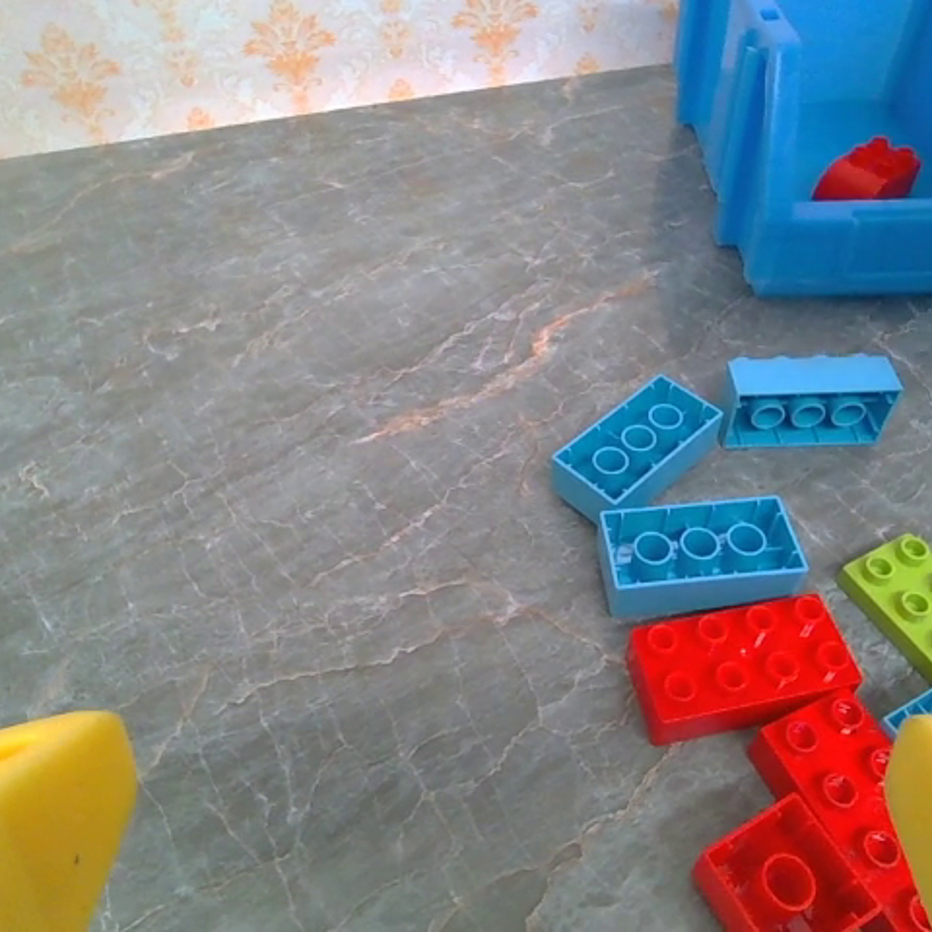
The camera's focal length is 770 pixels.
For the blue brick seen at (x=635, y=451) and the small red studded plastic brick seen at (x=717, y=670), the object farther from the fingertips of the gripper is the blue brick.
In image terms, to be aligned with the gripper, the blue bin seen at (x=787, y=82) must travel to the left.
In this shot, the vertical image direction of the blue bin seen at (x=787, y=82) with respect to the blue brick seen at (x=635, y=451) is up.
